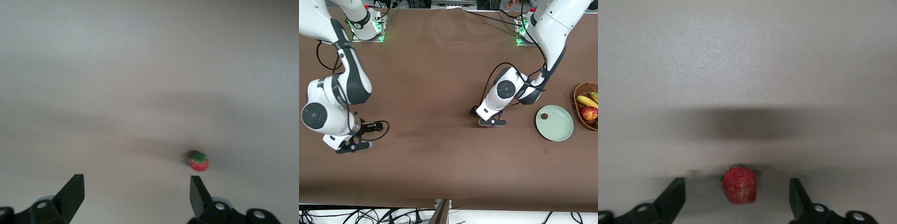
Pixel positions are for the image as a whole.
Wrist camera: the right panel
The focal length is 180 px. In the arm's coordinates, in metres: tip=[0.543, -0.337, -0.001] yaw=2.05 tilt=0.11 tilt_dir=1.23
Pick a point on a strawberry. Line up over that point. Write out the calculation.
Strawberry: at (739, 185)
Where the gripper would land: (737, 182)
Gap right in the picture ≈ 0.001 m
Gap up in the picture ≈ 0.004 m
Picture right, in the arm's axes = (cos(yaw), sin(yaw)) = (cos(2.05), sin(2.05)) = (-0.461, 0.887)
Picture up, in the arm's axes = (-sin(yaw), cos(yaw)) = (-0.887, -0.461)
Move = gap right × picture right + gap up × picture up = 0.001 × (-0.461, 0.887) + 0.004 × (-0.887, -0.461) = (-0.004, -0.001) m
Target = tip + move = (0.543, -0.337) + (-0.004, -0.001) = (0.539, -0.338) m
Distance to move = √((-0.004)² + (-0.001)²) = 0.004 m
Lined up before moving (within 0.02 m)? 0.004 < 0.02, so yes
